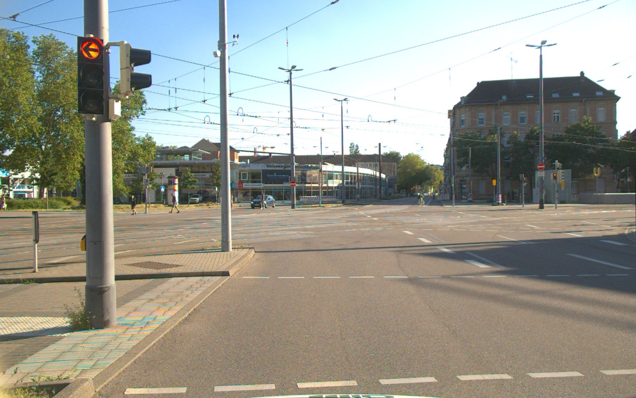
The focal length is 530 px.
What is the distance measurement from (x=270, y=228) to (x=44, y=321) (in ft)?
60.7

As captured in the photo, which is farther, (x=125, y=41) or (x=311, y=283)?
(x=311, y=283)

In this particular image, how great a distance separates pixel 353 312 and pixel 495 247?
34.3ft

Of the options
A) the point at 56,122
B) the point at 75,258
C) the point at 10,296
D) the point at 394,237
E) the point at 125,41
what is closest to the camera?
the point at 125,41

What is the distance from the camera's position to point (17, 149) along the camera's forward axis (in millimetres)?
66426

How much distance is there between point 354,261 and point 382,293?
4.29 meters

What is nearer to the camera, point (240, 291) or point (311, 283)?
point (240, 291)

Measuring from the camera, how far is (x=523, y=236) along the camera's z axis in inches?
801

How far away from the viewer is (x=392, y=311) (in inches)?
283

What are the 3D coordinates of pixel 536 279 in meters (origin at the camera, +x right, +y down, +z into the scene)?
(4.14, 1.55, 10.38)

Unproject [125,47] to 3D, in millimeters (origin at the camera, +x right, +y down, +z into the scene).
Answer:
(-2281, -1623, 6151)

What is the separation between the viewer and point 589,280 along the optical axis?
10328mm

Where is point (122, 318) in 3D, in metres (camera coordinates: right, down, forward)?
(-2.47, 1.44, 6.59)

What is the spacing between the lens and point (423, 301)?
26.5ft

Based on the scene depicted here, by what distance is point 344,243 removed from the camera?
1730 cm

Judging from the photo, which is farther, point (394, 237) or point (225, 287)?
point (394, 237)

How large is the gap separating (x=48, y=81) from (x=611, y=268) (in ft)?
215

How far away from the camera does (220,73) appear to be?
1349 cm

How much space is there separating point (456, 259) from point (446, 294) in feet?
16.0

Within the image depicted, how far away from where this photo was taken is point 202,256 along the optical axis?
1261 centimetres

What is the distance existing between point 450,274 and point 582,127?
75356 mm

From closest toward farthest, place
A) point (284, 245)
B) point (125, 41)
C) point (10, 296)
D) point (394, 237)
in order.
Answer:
1. point (125, 41)
2. point (10, 296)
3. point (284, 245)
4. point (394, 237)

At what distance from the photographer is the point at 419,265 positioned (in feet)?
41.0
